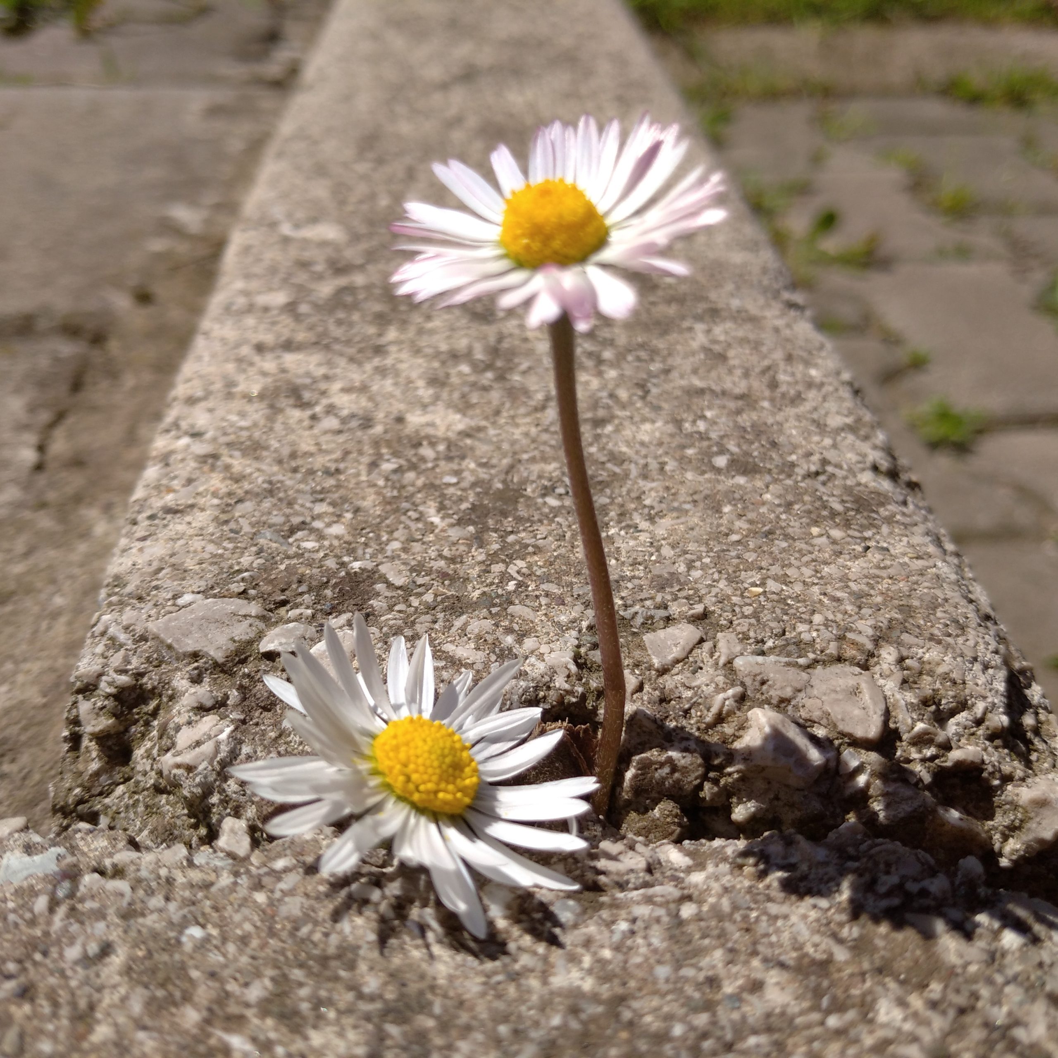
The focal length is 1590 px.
- farther object (the yellow disc floret near x=551, y=225 | the white stone chip near x=210, y=627): the white stone chip
- the upright daisy on stem near x=566, y=284 aperture needed: 2.0cm
- the daisy flower near x=416, y=769 estimated length: 2.6cm
- the brown flower stem near x=595, y=561 span: 3.6cm
